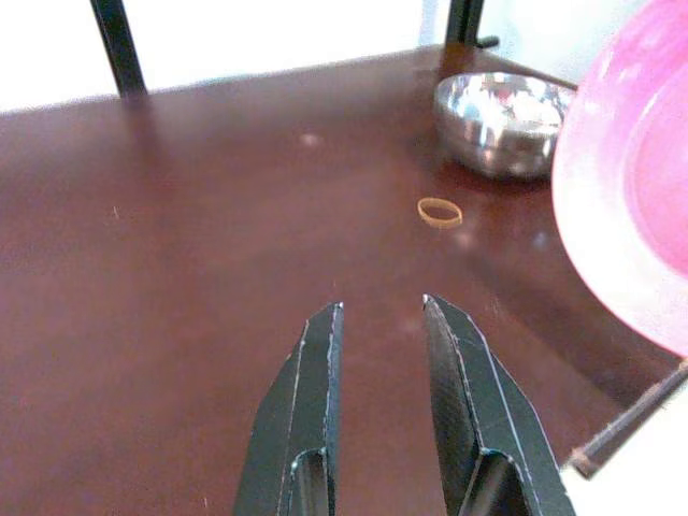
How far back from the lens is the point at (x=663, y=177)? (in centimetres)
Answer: 25.9 cm.
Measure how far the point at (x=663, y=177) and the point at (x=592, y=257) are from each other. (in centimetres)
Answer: 6.2 cm.
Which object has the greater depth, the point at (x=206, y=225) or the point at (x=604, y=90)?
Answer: The point at (x=206, y=225).
